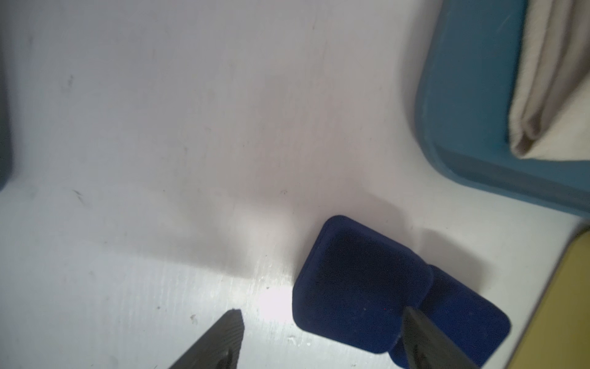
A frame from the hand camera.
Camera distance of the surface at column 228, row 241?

0.109 metres

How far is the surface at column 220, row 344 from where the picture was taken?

0.076 metres

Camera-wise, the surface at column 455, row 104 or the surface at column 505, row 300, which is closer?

The surface at column 455, row 104

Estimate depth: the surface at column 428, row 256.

0.125 metres

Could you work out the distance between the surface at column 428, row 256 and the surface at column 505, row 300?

0.072 metres

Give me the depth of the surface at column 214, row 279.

0.113 metres

